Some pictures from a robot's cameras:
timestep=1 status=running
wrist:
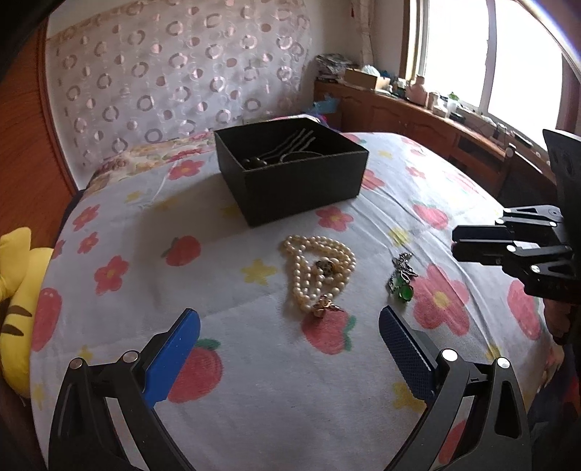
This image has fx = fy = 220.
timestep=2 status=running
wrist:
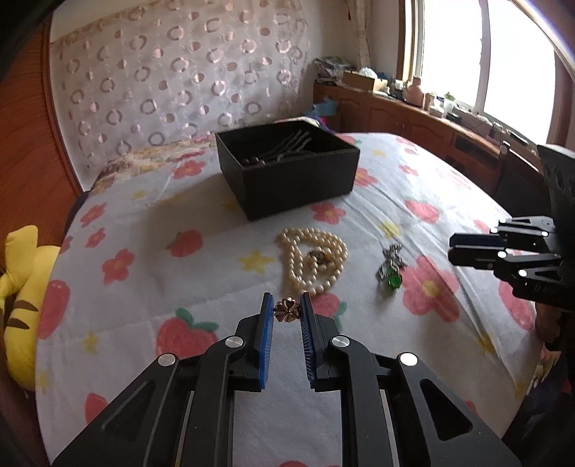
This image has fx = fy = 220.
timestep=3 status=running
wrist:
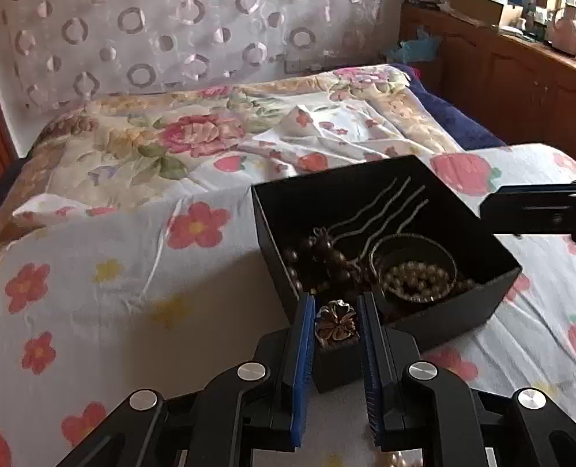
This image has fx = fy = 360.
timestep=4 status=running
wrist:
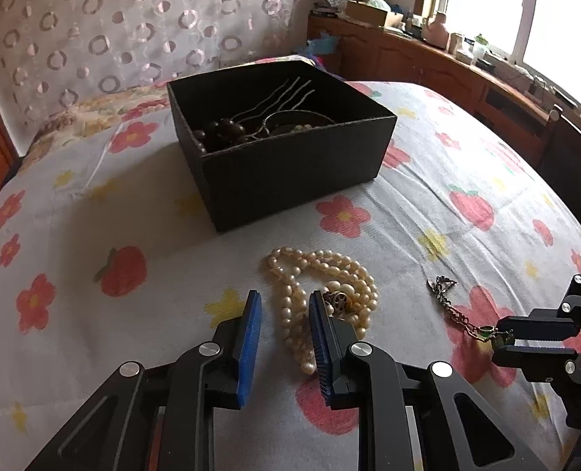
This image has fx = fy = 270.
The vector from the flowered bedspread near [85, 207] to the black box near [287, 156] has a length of one hundred sixty-four millimetres.
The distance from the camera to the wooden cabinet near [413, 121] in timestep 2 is one thousand one hundred twenty millimetres.
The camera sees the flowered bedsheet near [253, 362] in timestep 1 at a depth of one hundred sixteen millimetres.
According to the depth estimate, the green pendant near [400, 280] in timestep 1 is one hundred fifty-nine millimetres from the camera.
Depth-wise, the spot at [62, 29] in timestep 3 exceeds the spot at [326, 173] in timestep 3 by one thousand one hundred twenty-six millimetres.
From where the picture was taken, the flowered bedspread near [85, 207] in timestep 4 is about one hundred sixty-three millimetres away.
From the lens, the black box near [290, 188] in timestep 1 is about one hundred eighty-eight millimetres away.
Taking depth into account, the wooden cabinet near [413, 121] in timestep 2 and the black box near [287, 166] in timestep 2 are one thousand four hundred fifty-five millimetres apart.
